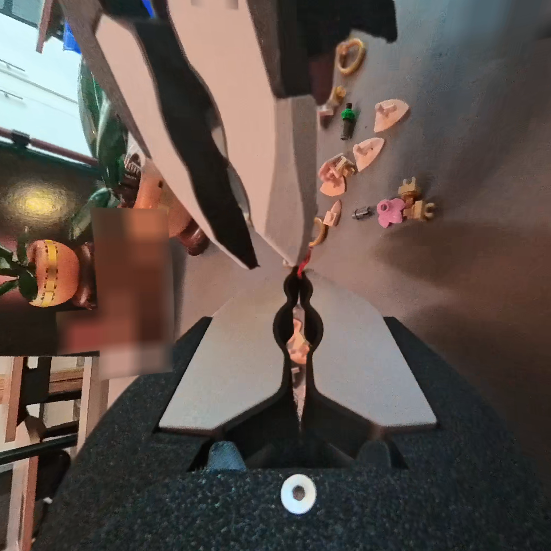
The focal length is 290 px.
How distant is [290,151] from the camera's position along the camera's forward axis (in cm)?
8.3

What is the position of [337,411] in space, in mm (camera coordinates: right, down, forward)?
(15, 32, 65)

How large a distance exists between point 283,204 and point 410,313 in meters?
0.085

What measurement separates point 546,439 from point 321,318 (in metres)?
0.092

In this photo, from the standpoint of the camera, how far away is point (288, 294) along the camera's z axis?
10.8cm

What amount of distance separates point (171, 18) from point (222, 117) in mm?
26

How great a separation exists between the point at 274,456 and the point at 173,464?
142 mm

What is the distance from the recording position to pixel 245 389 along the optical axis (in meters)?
0.072

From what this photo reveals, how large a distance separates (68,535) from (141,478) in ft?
0.039

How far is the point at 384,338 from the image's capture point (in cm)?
8.3

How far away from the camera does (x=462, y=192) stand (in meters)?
0.125

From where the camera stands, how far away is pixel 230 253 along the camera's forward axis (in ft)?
0.402

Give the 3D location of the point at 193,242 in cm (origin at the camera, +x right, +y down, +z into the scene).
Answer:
(-7.0, -2.8, 26.8)

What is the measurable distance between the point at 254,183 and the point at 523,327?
11.1cm

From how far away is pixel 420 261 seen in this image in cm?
13.5

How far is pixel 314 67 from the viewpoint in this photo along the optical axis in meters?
0.095

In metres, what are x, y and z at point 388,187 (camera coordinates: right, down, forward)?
(0.060, -0.046, 0.153)

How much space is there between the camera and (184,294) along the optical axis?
0.320m
